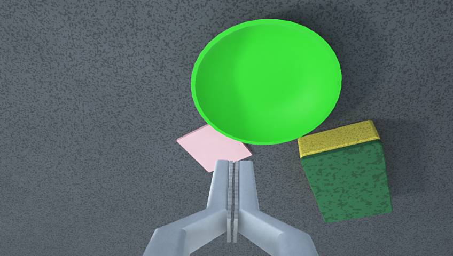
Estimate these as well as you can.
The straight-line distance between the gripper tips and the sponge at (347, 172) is 16.5 centimeters.
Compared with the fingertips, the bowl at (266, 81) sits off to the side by 2.3 centimeters right.
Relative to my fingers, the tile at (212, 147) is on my left.
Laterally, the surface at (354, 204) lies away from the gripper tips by 11.6 centimeters right.
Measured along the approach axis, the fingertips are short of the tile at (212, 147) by 11.8 centimeters.
